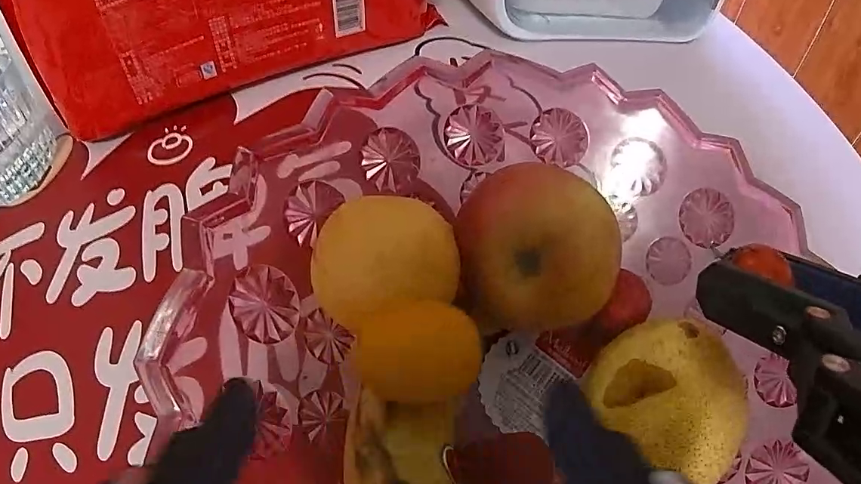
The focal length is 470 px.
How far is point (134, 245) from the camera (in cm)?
23.3
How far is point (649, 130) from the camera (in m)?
0.198
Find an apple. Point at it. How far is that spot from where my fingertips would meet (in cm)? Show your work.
Where the fingertips would meet: pixel (394, 387), depth ~ 13.1 cm
Apple: pixel (538, 236), depth ~ 15.8 cm
Forward = object depth - fingertip depth = 15.8 - 13.1 = 2.7 cm
Right of the fingertips ~ 5.1 cm
Down from the fingertips ~ -4.5 cm
Total distance = sqrt(forward**2 + right**2 + down**2) = sqrt(2.7**2 + 5.1**2 + (-4.5)**2) = 7.3 cm
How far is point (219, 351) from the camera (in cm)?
14.4
